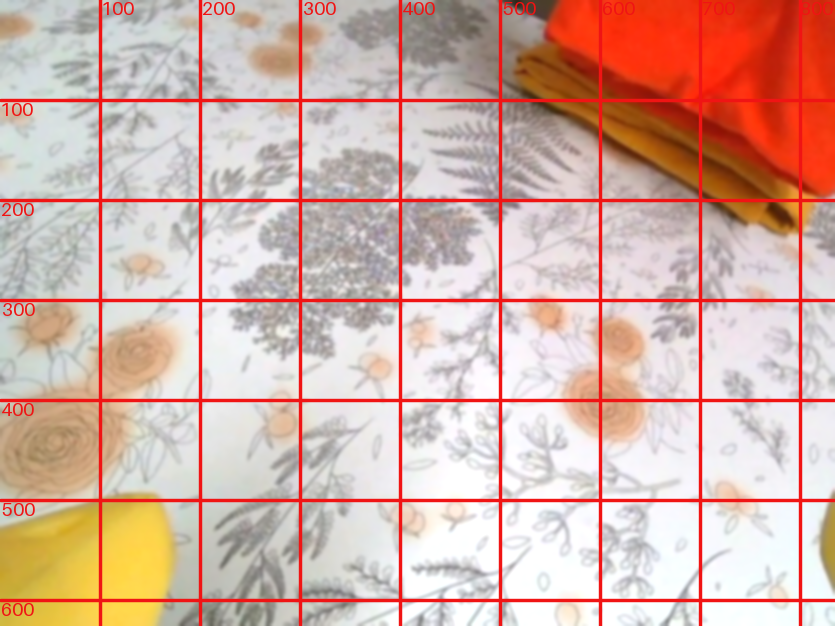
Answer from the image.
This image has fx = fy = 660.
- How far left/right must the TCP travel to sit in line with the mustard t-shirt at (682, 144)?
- 5.0 inches right
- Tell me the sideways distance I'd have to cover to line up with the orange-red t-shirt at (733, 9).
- 5.2 inches right
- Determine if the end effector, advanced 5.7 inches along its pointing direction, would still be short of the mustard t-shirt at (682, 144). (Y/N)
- Y
